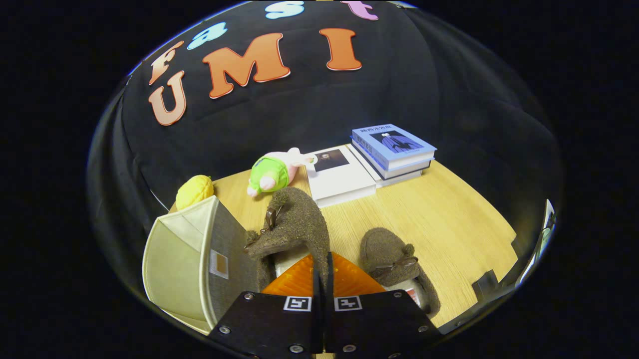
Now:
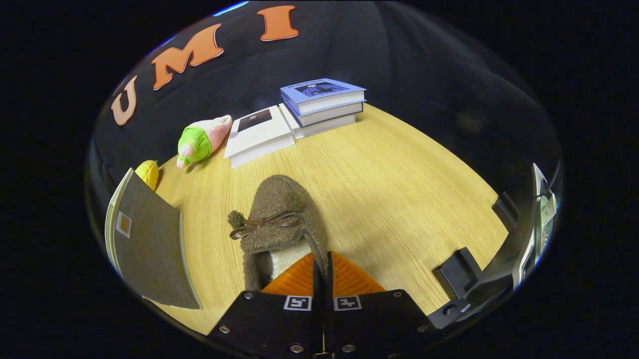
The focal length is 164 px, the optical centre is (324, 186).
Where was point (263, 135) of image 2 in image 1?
[349, 183]
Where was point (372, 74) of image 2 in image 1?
[423, 118]
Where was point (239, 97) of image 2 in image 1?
[304, 127]
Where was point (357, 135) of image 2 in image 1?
[424, 189]
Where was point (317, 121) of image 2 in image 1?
[396, 175]
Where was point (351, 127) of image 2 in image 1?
[419, 181]
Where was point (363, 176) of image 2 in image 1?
[434, 226]
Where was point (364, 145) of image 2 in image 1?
[431, 198]
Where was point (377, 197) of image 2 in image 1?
[444, 242]
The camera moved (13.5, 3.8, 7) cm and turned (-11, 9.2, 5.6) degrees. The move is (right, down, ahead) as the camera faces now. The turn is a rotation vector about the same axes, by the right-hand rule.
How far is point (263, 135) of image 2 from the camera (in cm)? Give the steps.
Match in image 1: (349, 183)
Lens distortion: too large to triangulate
Depth by eye ≈ 35.0 cm
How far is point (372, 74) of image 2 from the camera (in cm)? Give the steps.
Match in image 1: (423, 118)
Lens distortion: too large to triangulate
Depth by eye ≈ 60.9 cm
